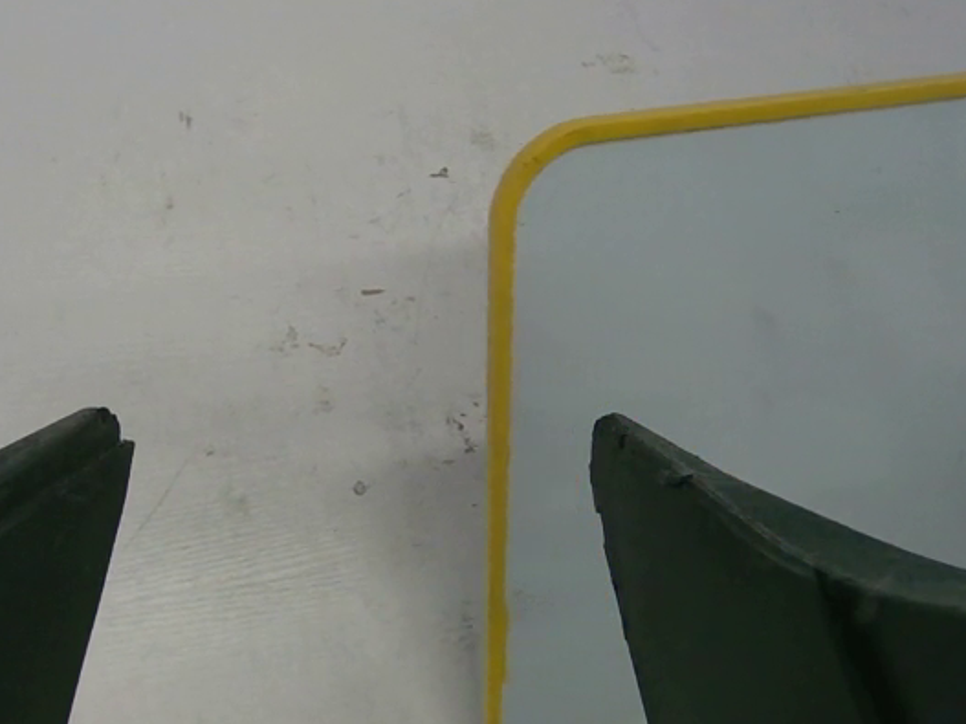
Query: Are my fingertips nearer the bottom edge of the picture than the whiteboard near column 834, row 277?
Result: yes
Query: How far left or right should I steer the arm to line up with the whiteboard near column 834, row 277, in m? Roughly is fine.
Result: right 0.15 m
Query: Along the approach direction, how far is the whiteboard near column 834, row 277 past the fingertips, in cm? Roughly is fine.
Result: approx. 9 cm
